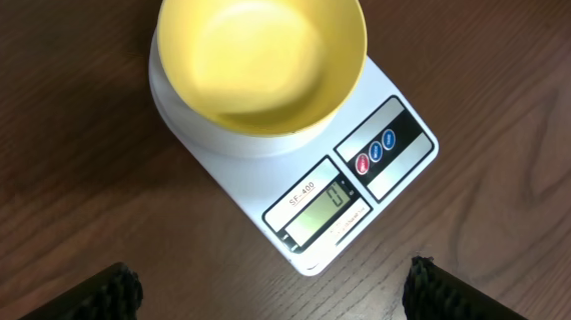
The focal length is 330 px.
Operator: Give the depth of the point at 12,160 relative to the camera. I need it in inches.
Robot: About 9.2 inches.
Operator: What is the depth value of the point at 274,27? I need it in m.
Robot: About 0.234 meters.
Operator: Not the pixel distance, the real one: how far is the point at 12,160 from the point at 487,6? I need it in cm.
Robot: About 42.4 centimeters.
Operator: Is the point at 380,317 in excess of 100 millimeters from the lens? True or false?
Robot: True.
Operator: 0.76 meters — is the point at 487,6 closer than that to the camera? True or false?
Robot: True.
